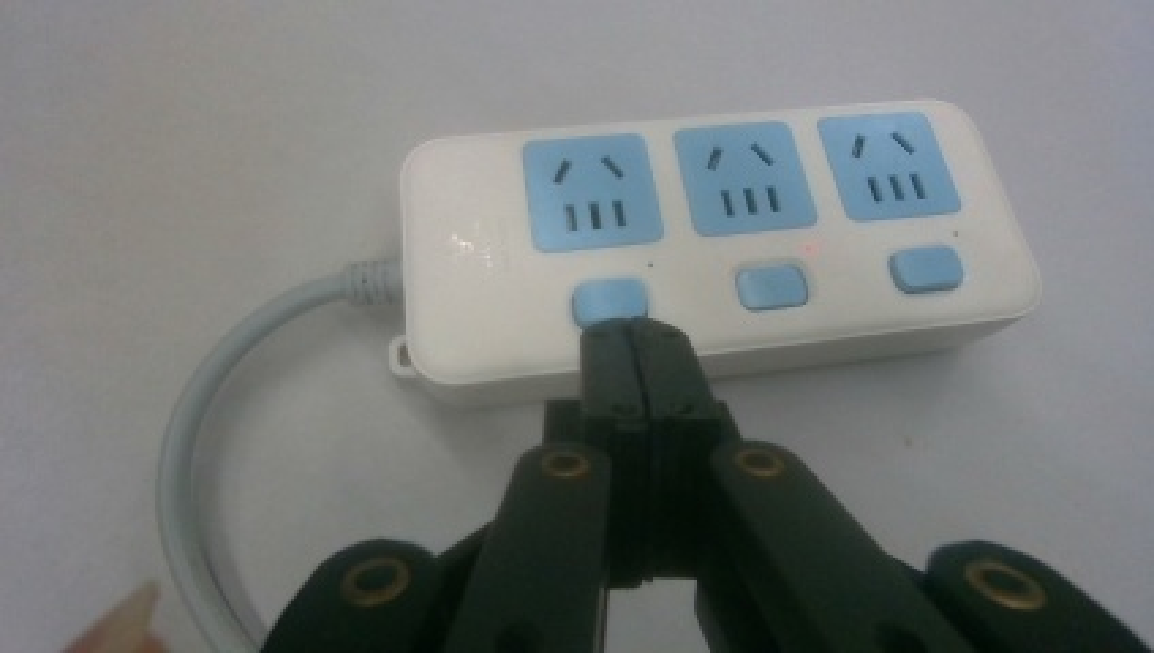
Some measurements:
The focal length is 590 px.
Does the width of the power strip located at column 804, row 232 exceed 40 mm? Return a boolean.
True
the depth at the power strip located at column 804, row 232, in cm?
15.6
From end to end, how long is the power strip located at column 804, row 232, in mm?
163
